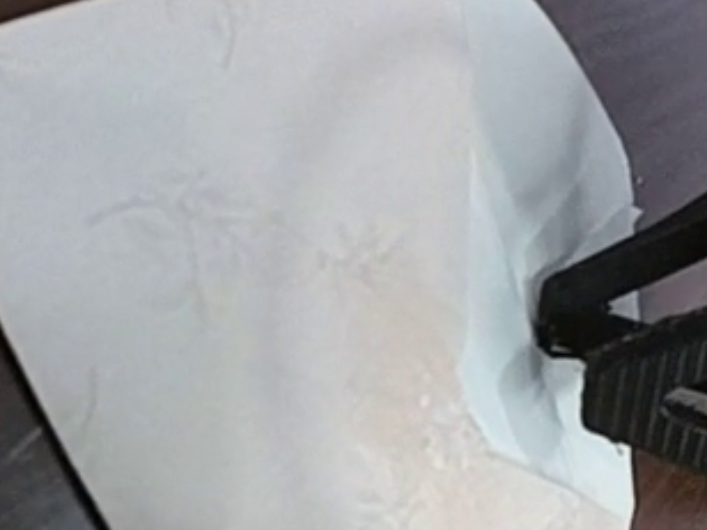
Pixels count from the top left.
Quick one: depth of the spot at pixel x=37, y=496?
Maybe 3.2 in.
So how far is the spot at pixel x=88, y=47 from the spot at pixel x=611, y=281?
I'd say 4.8 in.
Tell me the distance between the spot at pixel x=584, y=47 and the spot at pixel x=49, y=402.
Around 7.1 in.
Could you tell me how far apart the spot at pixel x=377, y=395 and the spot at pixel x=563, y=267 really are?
I get 3.0 in.
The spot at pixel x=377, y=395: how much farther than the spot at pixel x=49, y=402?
That's about 1.7 in.
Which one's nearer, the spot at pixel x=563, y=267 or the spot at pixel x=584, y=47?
Should be the spot at pixel x=563, y=267.
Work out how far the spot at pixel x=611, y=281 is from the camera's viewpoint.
Depth: 6.5 in.
